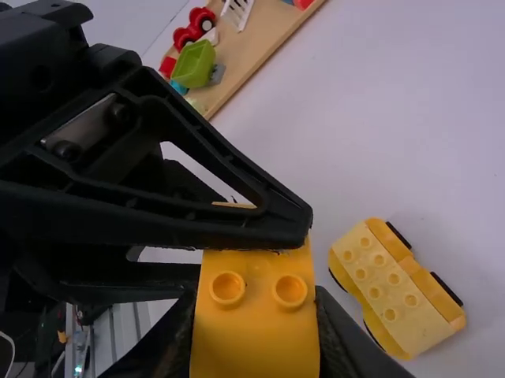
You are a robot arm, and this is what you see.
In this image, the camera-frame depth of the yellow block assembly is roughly 7.8 inches.
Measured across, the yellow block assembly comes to 2.1 inches.
